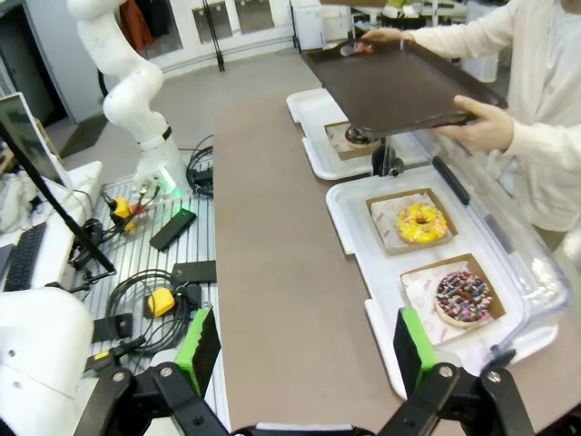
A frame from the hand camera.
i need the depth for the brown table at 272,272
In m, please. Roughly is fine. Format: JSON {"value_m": 0.59}
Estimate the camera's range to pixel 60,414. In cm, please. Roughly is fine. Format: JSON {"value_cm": 25}
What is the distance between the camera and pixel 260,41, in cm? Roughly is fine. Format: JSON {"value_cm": 363}
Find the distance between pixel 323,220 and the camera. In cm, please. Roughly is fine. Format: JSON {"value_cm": 66}
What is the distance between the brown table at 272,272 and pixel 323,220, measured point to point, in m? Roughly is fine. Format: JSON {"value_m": 0.15}
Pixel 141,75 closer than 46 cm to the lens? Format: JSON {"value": false}
